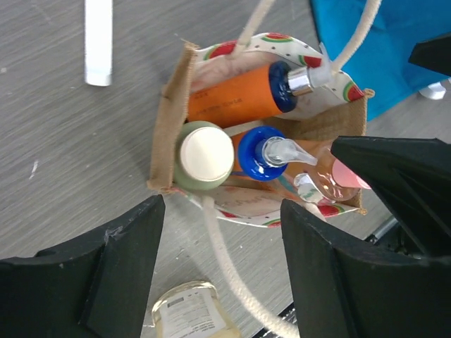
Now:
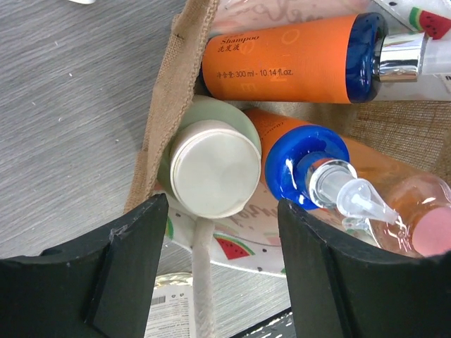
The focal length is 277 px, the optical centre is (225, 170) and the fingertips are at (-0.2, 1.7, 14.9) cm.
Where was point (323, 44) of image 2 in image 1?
[255, 81]
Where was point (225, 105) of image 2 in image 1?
[206, 122]
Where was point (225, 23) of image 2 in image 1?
[196, 83]
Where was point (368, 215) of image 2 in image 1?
[298, 161]
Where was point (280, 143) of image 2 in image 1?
[243, 140]
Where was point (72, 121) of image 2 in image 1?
[96, 166]
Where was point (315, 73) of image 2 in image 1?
[255, 97]
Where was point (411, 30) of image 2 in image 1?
[302, 66]
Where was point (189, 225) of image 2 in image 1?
[198, 199]
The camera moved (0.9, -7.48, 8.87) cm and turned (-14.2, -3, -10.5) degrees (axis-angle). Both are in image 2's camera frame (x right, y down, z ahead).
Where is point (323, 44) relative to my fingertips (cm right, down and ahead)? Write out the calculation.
Match in image 1: (255, 81)
Lens distortion: small
Without the rotation = (255, 81) rotated by (14.2, 3, 10.5) degrees = (299, 6)
Shift in y = 6 - 44 = -38 px
Pixels from centre = 6 - 170 = -164 px
Depth = (focal length · move down - pixels from centre · move ahead) / shift = (277 · (-7.48) - (-164) · 8.87) / (-38) = (-2071.96 - (-1454.68)) / (-38) = -617.28 / (-38) = 16.2 cm
Right of the camera ≈ 5.9 cm
Down from the camera ≈ -7.5 cm
From the fingertips = (right, down, depth) - fingertips = (5.9, -7.5, 16.2) - (-0.2, 1.7, 14.9) = (6.1, -9.2, 1.3) cm
Between the fingers? no
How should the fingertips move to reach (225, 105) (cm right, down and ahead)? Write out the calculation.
Match in image 1: (206, 122)
Lens distortion: small
Without the rotation = (206, 122) rotated by (14.2, 3, 10.5) degrees = (236, 45)
Shift in y = 45 - 105 = -60 px
Pixels from centre = 45 - 170 = -125 px
Depth = (focal length · move down - pixels from centre · move ahead) / shift = (277 · (-7.48) - (-125) · 8.87) / (-60) = (-2071.96 - (-1108.75)) / (-60) = -963.21 / (-60) = 16.1 cm
Right of the camera = (x - centre x) · depth / focal length = (225 - 225) · 16.1 / 277 = 0.0 cm
Down from the camera = (y - centre y) · depth / focal length = (105 - 170) · 16.1 / 277 = -3.8 cm
From the fingertips = (right, down, depth) - fingertips = (0.0, -3.8, 16.1) - (-0.2, 1.7, 14.9) = (0.2, -5.5, 1.2) cm
Between the fingers? no
